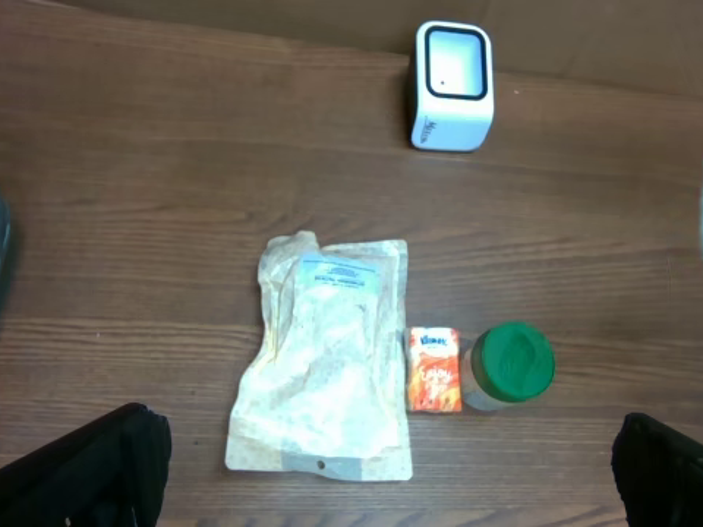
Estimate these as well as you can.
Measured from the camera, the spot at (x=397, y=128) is 0.57 m away.
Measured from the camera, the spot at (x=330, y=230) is 0.51 m away.
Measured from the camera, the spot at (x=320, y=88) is 0.58 m away.
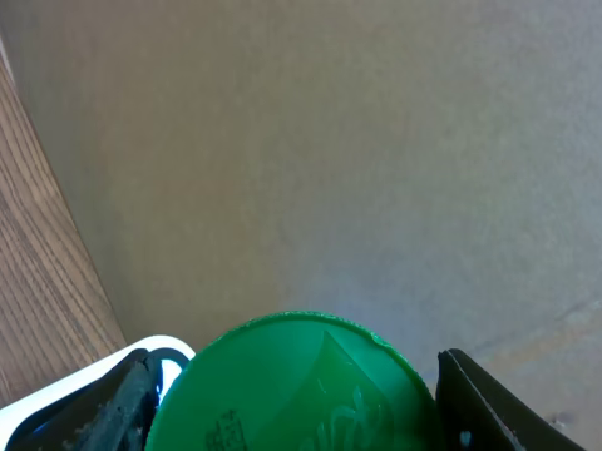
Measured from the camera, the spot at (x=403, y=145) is 0.23 m away.
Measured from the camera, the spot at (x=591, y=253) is 0.19 m away.
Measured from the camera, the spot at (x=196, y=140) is 0.29 m away.
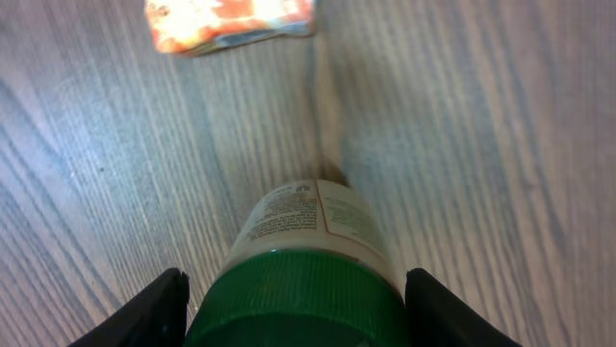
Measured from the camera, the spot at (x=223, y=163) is 0.18 m away.
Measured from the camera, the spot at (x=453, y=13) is 0.16 m away.
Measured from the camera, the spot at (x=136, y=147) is 0.18 m away.
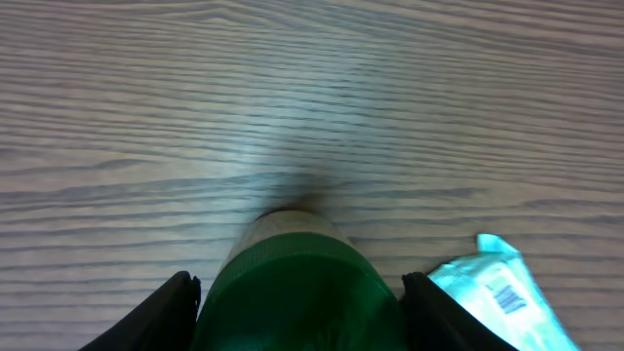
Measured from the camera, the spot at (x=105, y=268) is 0.18 m away.
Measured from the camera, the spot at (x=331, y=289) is 0.08 m away.
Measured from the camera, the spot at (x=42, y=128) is 0.17 m away.
